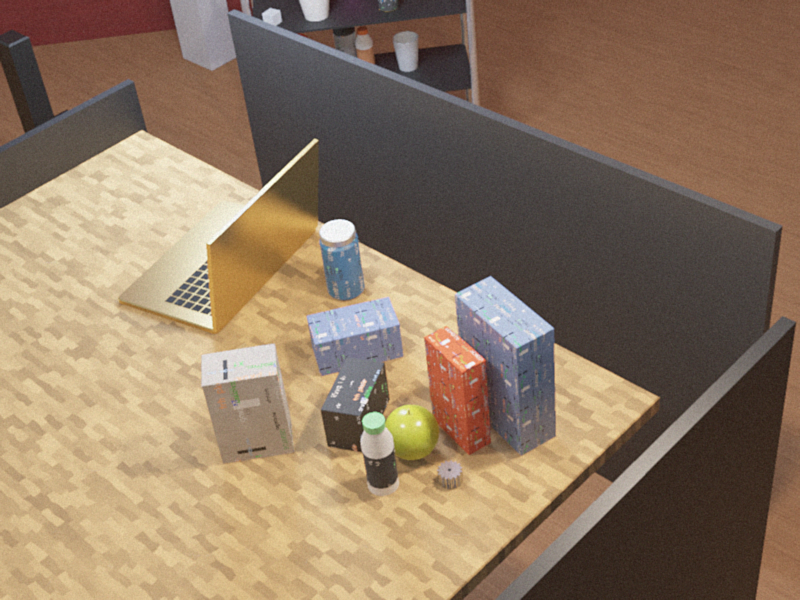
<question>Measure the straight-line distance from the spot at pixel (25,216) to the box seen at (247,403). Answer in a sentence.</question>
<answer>My estimate is 2.8 feet.</answer>
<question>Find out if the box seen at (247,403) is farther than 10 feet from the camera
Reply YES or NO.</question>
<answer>NO</answer>
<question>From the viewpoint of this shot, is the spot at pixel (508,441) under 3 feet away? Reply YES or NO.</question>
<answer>NO</answer>
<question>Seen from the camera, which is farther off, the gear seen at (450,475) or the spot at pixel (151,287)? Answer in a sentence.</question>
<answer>I think the spot at pixel (151,287).</answer>
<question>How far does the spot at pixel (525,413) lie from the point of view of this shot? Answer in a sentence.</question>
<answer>The camera is 5.7 feet from the spot at pixel (525,413).</answer>
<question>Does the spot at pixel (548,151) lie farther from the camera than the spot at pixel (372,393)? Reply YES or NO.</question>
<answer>YES</answer>
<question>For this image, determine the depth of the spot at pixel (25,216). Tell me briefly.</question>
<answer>About 7.8 feet.</answer>
